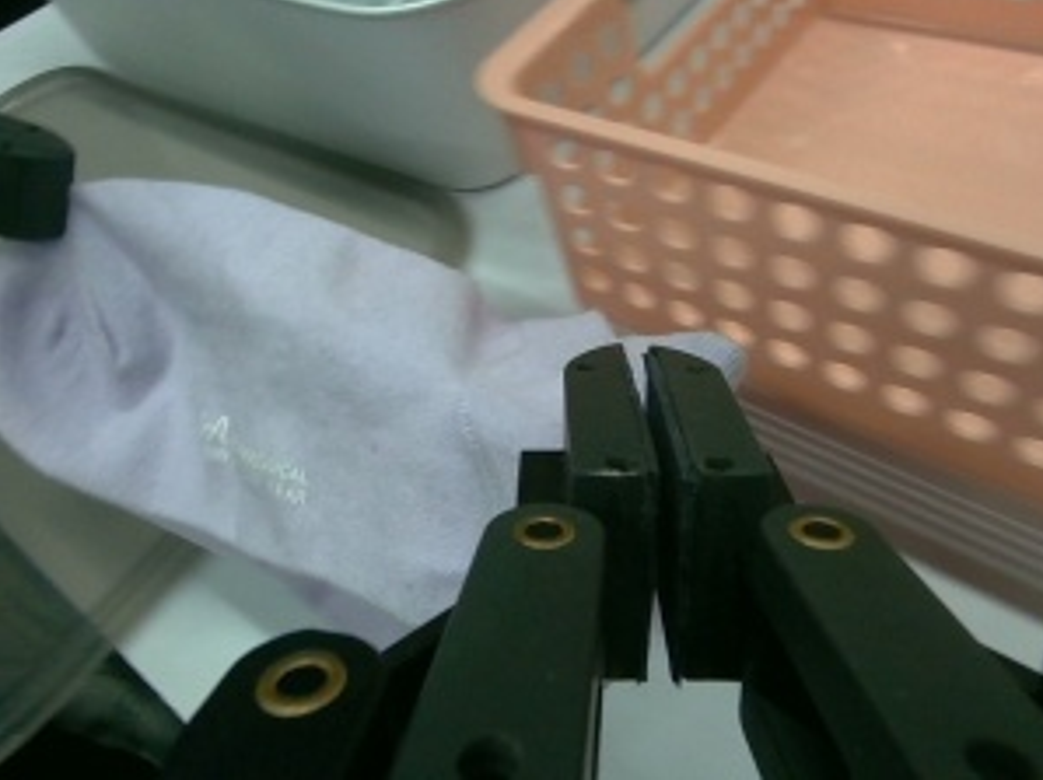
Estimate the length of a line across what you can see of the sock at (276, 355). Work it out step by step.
Actual size ≈ 7.8 cm
Edges: (183, 535), (345, 225)
Apparent size = sqrt((345 - 183)^2 + (535 - 225)^2) = 350 px
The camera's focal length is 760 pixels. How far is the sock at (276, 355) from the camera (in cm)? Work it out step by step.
Distance from the camera = focal length * actual size / apparent size = 760 * 7.8 / 350 = 16.9 cm
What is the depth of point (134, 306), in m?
0.176
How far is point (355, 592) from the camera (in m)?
0.142
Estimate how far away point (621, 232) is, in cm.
19.5
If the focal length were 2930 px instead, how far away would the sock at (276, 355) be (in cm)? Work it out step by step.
Distance from the camera = focal length * actual size / apparent size = 2930 * 7.8 / 350 = 65.3 cm
